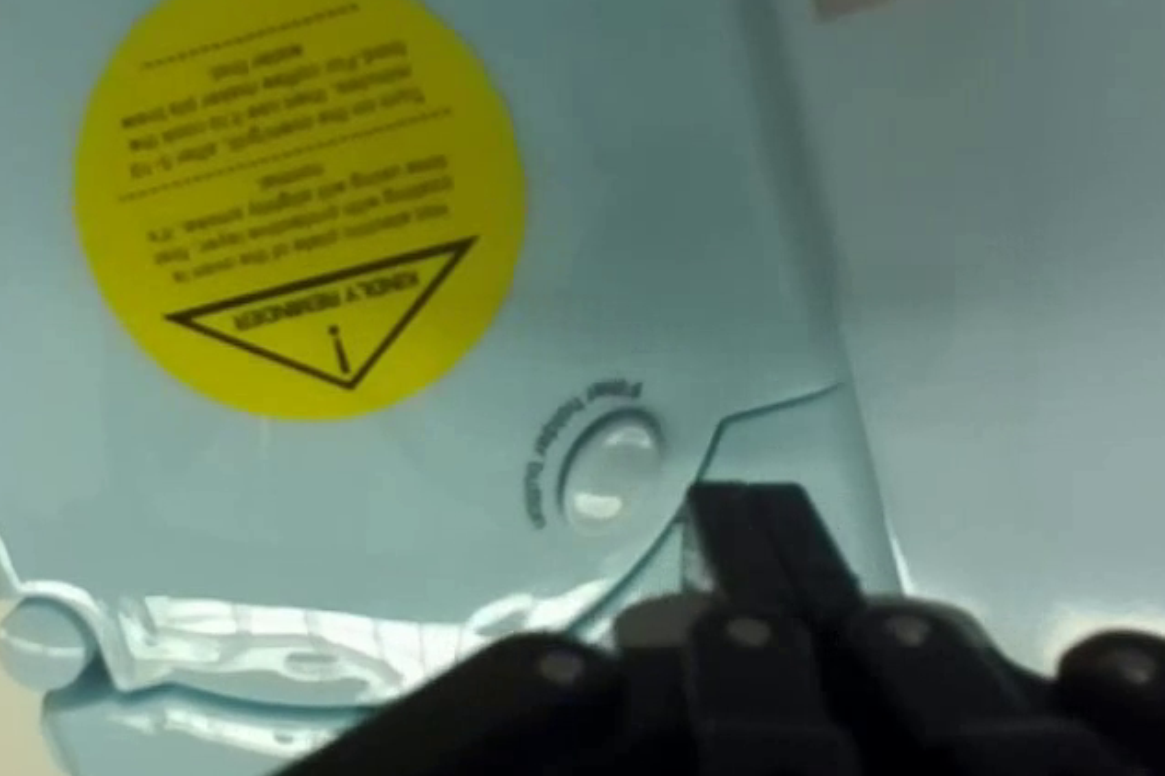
Can u tell how long the round button at pixel [619, 449] is
1.9 centimeters.
How wide is the round button at pixel [619, 449], for grasping purposes?
1.3 centimeters.
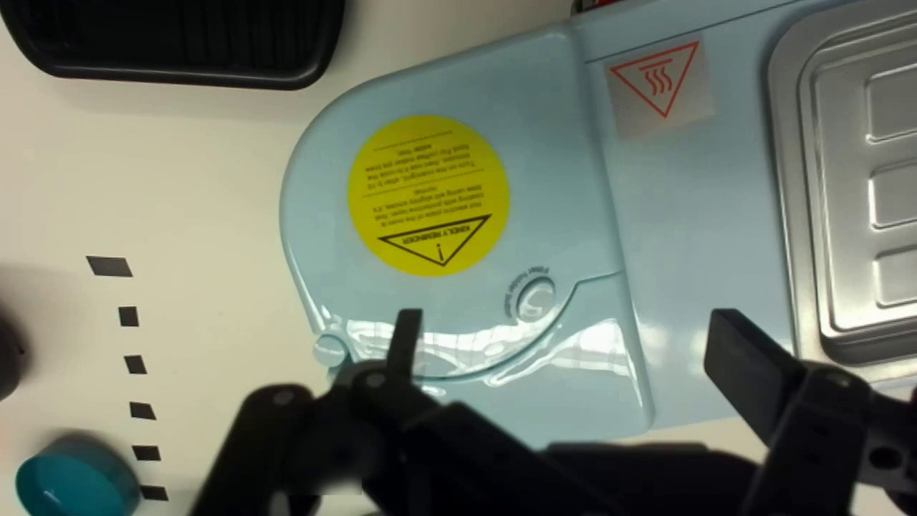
How wide is the yellow warning sticker, for grasping purposes?
(A) 6.4 centimeters (B) 4.1 centimeters
(A)
